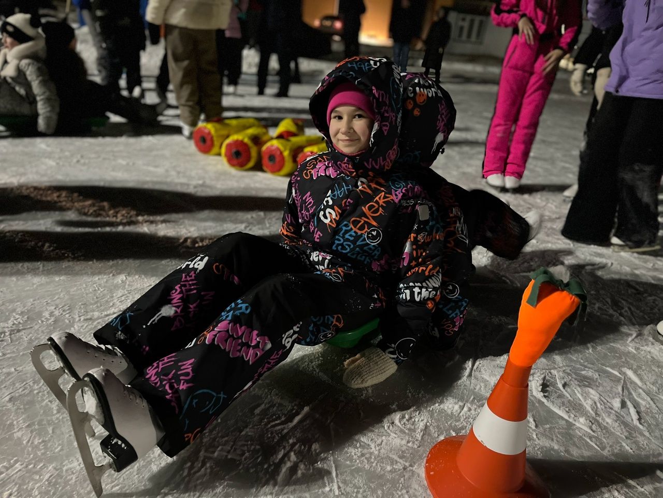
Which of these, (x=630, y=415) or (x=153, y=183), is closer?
(x=630, y=415)

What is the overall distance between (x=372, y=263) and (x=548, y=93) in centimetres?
228

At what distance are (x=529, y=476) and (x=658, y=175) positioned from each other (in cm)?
174

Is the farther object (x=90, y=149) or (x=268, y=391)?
(x=90, y=149)

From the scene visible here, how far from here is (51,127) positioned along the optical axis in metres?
3.89

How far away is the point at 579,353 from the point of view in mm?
1804

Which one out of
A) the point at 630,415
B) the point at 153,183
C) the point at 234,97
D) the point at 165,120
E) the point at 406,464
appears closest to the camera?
the point at 406,464

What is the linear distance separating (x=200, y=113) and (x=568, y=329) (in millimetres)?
3519

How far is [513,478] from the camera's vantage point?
3.85ft

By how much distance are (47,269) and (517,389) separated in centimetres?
179

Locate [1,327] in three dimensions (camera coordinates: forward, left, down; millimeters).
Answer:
(1682, 1043, 247)

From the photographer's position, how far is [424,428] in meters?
1.41

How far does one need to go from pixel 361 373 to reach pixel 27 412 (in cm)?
87

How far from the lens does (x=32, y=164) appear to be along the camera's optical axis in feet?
10.8

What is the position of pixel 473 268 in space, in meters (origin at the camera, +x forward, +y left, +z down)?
(1.73, -0.46, 0.06)

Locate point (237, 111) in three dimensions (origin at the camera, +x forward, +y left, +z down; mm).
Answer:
(5328, 942, -1378)

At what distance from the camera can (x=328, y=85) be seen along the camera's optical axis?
146 cm

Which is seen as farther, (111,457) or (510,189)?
(510,189)

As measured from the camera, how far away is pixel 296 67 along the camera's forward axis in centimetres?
736

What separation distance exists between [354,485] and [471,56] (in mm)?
12164

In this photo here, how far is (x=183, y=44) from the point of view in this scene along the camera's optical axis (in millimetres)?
3924

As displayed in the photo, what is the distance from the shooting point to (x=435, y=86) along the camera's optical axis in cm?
158

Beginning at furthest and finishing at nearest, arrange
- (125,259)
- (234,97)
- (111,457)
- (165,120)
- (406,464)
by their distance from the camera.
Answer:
(234,97) → (165,120) → (125,259) → (406,464) → (111,457)
